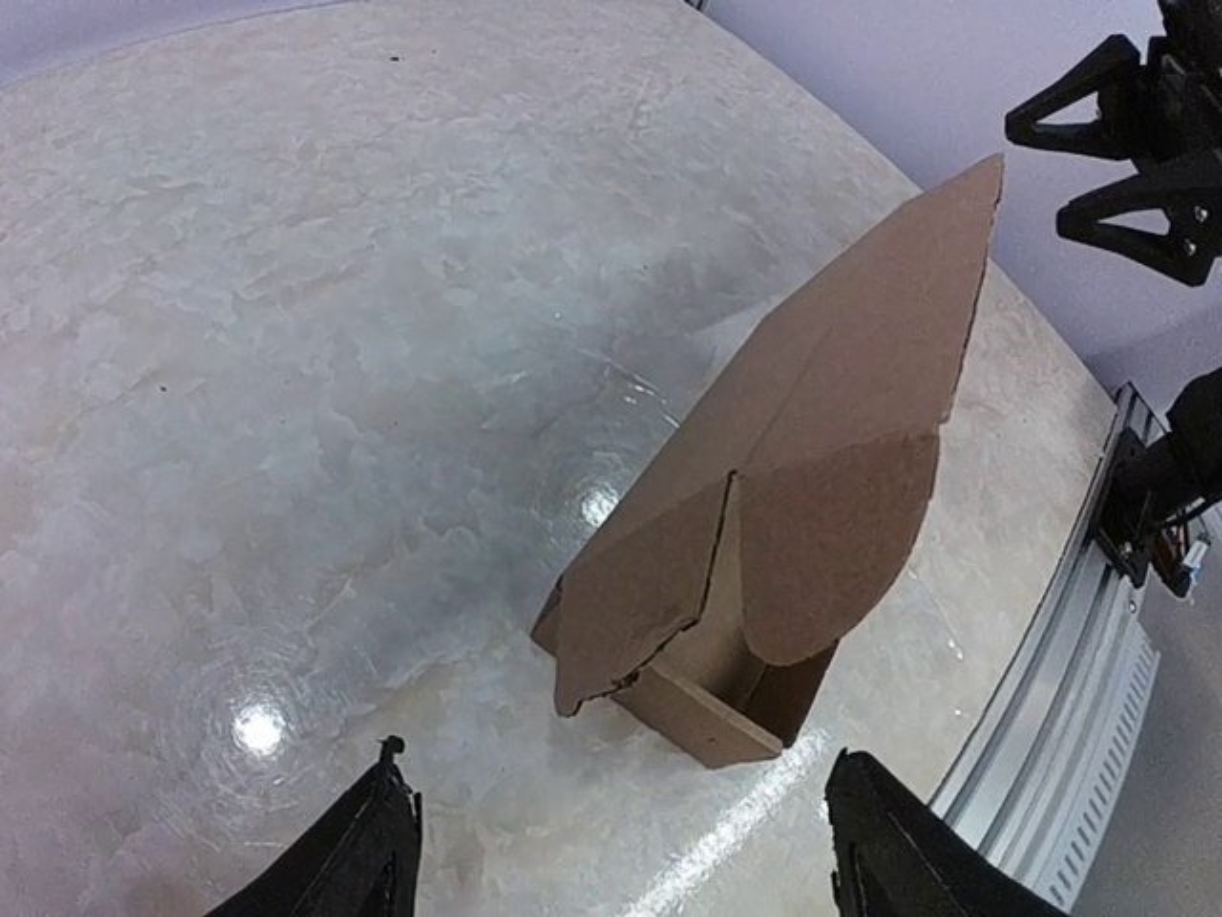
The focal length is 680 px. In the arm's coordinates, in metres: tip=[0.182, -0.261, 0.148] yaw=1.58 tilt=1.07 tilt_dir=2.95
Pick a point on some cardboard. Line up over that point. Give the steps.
Cardboard: at (791, 476)
Going straight down, the gripper lands at: (479, 824)
Error right in the picture ≈ 0.032 m
Error up in the picture ≈ 0.057 m
Picture right, in the arm's axes = (cos(yaw), sin(yaw)) = (cos(1.58), sin(1.58)) = (-0.009, 1.000)
Picture up, in the arm's axes = (-sin(yaw), cos(yaw)) = (-1.000, -0.009)
Move = error right × picture right + error up × picture up = 0.032 × (-0.009, 1.000) + 0.057 × (-1.000, -0.009) = (-0.057, 0.031) m
Target = tip + move = (0.182, -0.261) + (-0.057, 0.031) = (0.125, -0.230) m
Distance to move = √((-0.057)² + 0.031²) = 0.065 m
Lined up before the move (within 0.02 m)? 0.065 ≥ 0.02, so no
